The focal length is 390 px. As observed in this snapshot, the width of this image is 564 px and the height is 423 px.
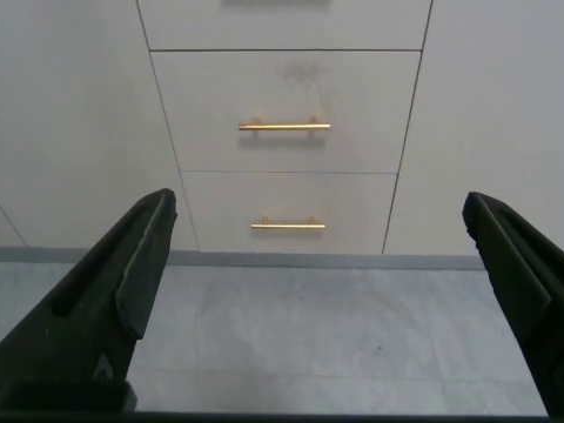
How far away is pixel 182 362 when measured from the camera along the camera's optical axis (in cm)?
80.2

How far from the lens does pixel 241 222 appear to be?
0.813 m

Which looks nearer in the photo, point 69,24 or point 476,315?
point 69,24

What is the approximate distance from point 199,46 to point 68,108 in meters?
0.262

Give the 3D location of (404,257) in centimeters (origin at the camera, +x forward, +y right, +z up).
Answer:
(89.8, 29.0, -11.0)

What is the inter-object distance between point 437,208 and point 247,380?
1.688ft

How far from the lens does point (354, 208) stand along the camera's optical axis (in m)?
0.770

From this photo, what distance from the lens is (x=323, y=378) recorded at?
0.757 m

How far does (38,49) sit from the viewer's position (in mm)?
587

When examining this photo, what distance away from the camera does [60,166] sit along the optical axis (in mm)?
746

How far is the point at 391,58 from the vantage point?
1.852 ft

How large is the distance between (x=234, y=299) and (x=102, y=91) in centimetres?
51.2

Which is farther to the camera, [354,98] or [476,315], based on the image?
[476,315]

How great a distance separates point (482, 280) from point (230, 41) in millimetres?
759

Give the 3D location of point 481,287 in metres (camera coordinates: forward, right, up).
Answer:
(0.875, 0.464, -0.177)

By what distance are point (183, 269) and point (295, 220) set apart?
343 mm

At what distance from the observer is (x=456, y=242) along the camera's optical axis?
32.68 inches

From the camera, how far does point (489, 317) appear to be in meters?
0.818

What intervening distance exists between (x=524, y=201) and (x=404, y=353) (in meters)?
0.389

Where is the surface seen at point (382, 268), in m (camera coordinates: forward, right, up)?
(0.920, 0.243, -0.138)
